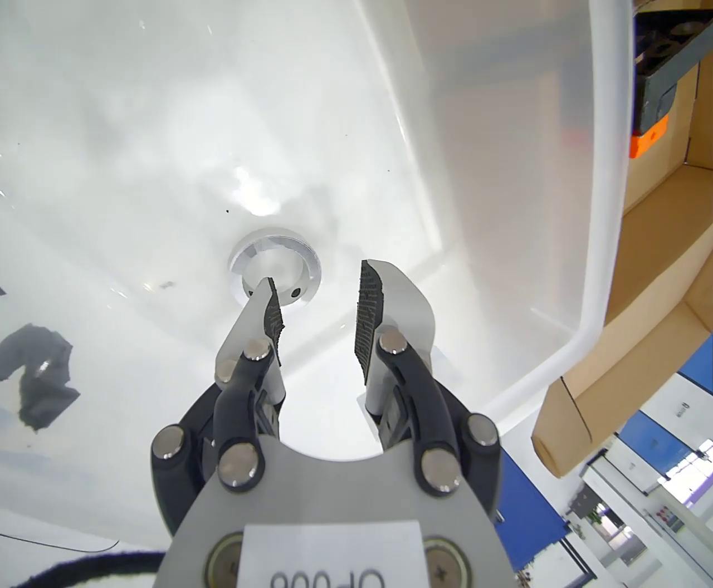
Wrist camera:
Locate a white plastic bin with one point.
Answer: (598, 235)
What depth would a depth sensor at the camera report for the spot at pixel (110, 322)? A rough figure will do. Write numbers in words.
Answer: fourteen centimetres
